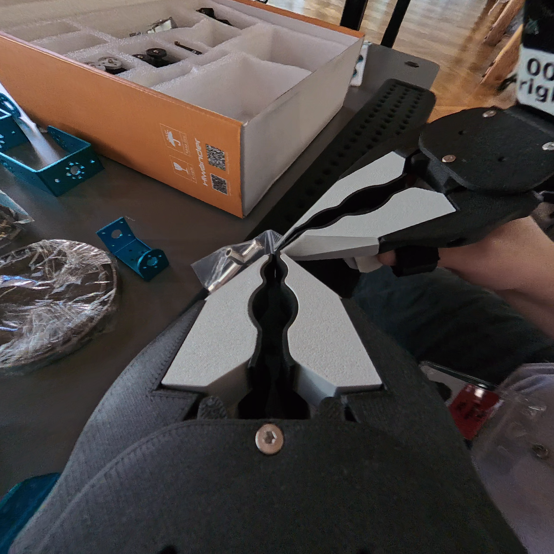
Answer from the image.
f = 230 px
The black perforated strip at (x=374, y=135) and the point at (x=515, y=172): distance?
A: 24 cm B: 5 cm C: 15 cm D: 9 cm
A
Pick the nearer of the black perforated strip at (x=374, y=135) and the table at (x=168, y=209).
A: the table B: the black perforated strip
A
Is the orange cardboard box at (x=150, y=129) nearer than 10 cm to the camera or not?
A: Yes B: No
B
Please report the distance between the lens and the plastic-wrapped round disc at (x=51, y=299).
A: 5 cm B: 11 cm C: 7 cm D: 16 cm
D
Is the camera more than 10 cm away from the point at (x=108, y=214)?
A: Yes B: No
A
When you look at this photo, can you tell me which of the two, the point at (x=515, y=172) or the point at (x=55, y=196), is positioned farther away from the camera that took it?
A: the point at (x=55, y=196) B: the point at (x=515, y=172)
A
